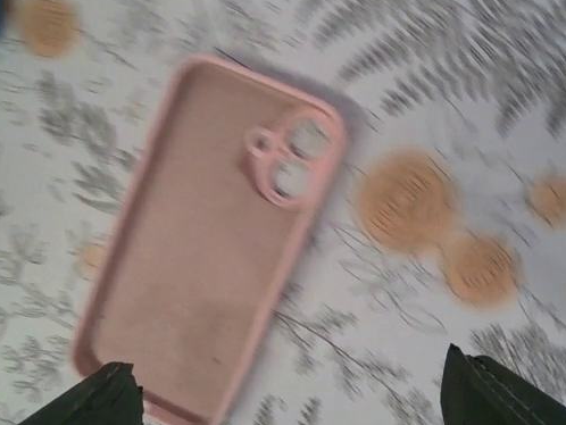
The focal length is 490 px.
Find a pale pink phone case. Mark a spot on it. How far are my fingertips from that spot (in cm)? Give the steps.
Where the fingertips would meet: at (300, 388), depth ≈ 9.5 cm
Pale pink phone case: at (209, 238), depth ≈ 21.1 cm
Ahead = object depth − fingertip depth = 21.1 − 9.5 = 11.6 cm
Right of the fingertips ≈ -3.7 cm
Down from the fingertips ≈ -2.4 cm
Straight-line distance = √(ahead² + right² + down²) = √(11.6² + (-3.7)² + (-2.4)²) = 12.4 cm
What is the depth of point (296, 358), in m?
0.21
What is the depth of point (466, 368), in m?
0.09
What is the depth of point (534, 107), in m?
0.19
